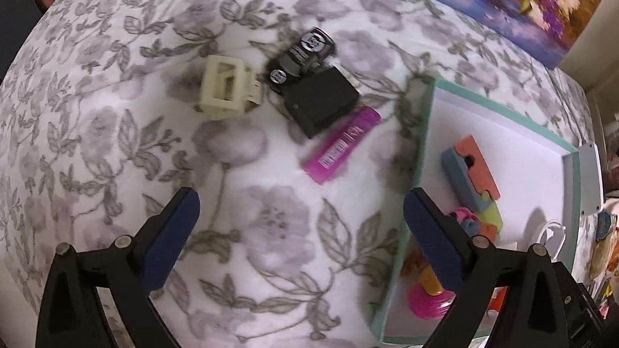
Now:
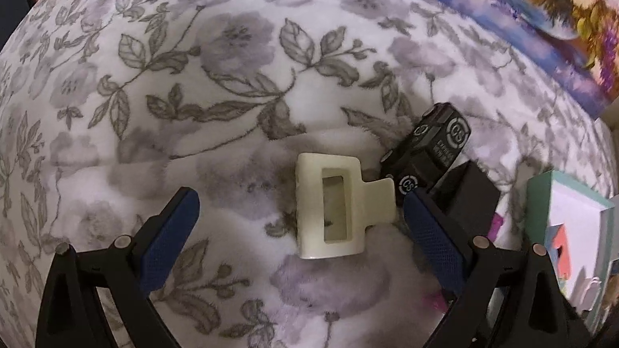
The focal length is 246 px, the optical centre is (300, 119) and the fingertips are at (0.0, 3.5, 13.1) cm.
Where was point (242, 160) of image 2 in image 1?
[185, 68]
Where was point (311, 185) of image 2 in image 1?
[211, 70]
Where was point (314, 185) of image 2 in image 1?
[211, 70]
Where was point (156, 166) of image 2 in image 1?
[140, 77]
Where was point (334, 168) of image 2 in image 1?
[227, 63]
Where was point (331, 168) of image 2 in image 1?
[224, 64]
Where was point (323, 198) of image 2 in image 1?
[216, 77]
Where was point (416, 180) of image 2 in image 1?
[284, 73]
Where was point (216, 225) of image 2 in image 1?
[167, 108]
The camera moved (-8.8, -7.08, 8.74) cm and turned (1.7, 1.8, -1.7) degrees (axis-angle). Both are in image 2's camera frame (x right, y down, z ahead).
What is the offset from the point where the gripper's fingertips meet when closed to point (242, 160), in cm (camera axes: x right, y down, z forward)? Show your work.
In image 1: (185, 68)
Lens distortion: too large to triangulate
Estimated depth ≈ 13.4 cm
Right of the camera = (x − centre x) × depth / focal length = (242 − 300) × 13.4 / 246 = -3.2 cm
Down from the camera = (y − centre y) × depth / focal length = (160 − 119) × 13.4 / 246 = 2.2 cm
From the fingertips = (right, down, depth) − fingertips = (-3.2, 2.2, 13.4) − (0.0, 3.5, 13.1) = (-3.2, -1.3, 0.3) cm
If I closed now, would that point be between the fingertips? maybe
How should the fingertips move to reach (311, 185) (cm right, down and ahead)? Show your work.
In image 1: (211, 70)
Lens distortion: small
Without the rotation = (211, 70) rotated by (-1.7, -1.8, 1.7) degrees = (204, 74)
Shift in y = 74 − 185 = -111 px
Pixels from centre = 74 − 119 = -45 px
Depth = (focal length × move down − pixels from centre × move ahead) / shift = (246 × (-7.08) − (-45) × 8.74) / (-111) = (-1741.68 − (-393.3)) / (-111) = -1348.38 / (-111) = 12.1 cm
Right of the camera = (x − centre x) × depth / focal length = (311 − 300) × 12.1 / 246 = 0.5 cm
Down from the camera = (y − centre y) × depth / focal length = (185 − 119) × 12.1 / 246 = 3.2 cm
From the fingertips = (right, down, depth) − fingertips = (0.5, 3.2, 12.1) − (0.0, 3.5, 13.1) = (0.5, -0.3, -1.0) cm
If I closed now, would that point be between the fingertips? yes
